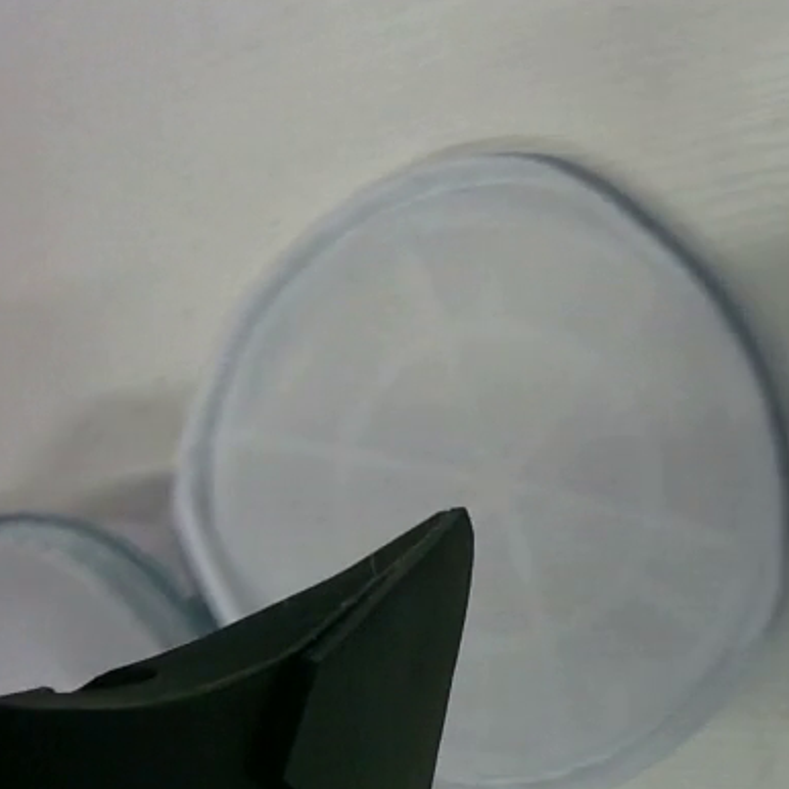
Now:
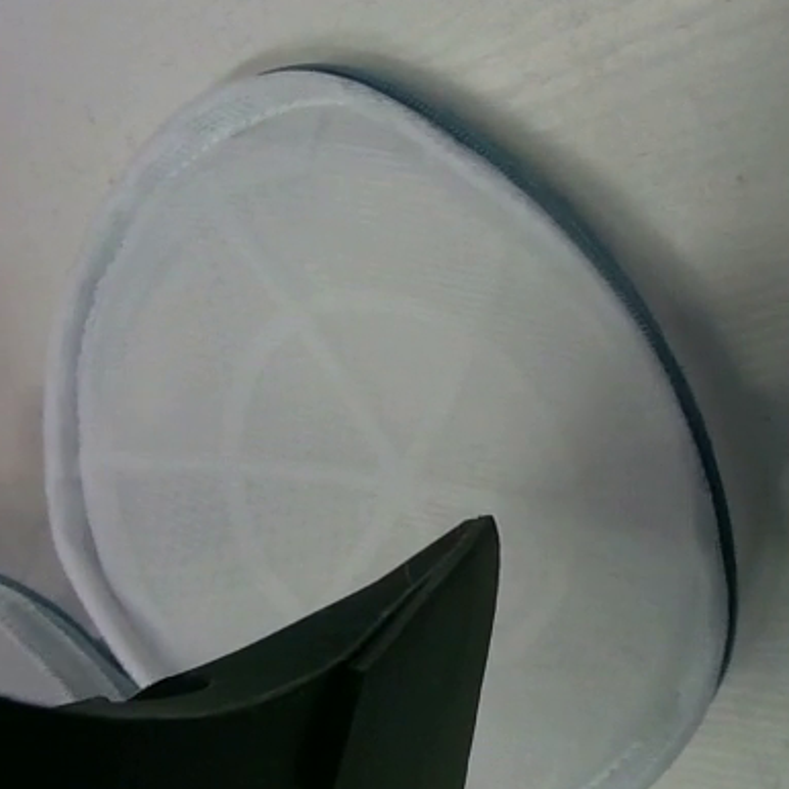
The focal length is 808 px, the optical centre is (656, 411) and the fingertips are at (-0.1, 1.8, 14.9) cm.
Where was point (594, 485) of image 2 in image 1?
[676, 492]
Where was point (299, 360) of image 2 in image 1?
[434, 372]
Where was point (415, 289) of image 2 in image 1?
[559, 324]
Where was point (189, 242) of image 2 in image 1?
[374, 264]
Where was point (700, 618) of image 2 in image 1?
[750, 613]
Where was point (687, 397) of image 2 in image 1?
[779, 425]
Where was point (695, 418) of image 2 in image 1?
[783, 442]
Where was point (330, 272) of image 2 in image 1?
[485, 304]
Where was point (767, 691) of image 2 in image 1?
[785, 679]
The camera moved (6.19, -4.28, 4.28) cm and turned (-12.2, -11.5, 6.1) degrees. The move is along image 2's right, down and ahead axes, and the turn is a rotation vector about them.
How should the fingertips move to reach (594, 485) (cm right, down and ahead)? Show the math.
In image 1: (676, 492)
Lens distortion: small
Corrected for the turn = (676, 492) rotated by (12.2, 11.5, -6.1) degrees = (841, 307)
Disparity in x = 841 - 594 = 247 px
Pixels from centre = 841 - 656 = 185 px
Depth = (focal length * move right - pixels from centre * move ahead) / disparity = (808 * 6.19 - 185 * 4.28) / 247 = (5001.52 - 791.8) / 247 = 4209.72 / 247 = 17.0 cm
Right of the camera = (x - centre x) * depth / focal length = (594 - 656) * 17.0 / 808 = -1.3 cm
Down from the camera = (y - centre y) * depth / focal length = (485 - 411) * 17.0 / 808 = 1.6 cm
Offset = (right, down, depth) - fingertips = (-1.3, 1.6, 17.0) - (-0.1, 1.8, 14.9) = (-1.2, -0.2, 2.1) cm
Between the fingers? maybe
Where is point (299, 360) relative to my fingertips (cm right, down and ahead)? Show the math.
In image 1: (434, 372)
Lens distortion: small
Corrected for the turn = (434, 372) rotated by (12.2, 11.5, -6.1) degrees = (586, 215)
Disparity in x = 586 - 299 = 287 px
Pixels from centre = 586 - 656 = -70 px
Depth = (focal length * move right - pixels from centre * move ahead) / disparity = (808 * 6.19 - (-70) * 4.28) / 287 = (5001.52 - (-299.6)) / 287 = 5301.12 / 287 = 18.5 cm
Right of the camera = (x - centre x) * depth / focal length = (299 - 656) * 18.5 / 808 = -8.2 cm
Down from the camera = (y - centre y) * depth / focal length = (360 - 411) * 18.5 / 808 = -1.2 cm
Offset = (right, down, depth) - fingertips = (-8.2, -1.2, 18.5) - (-0.1, 1.8, 14.9) = (-8.1, -3.0, 3.6) cm
Between the fingers? no
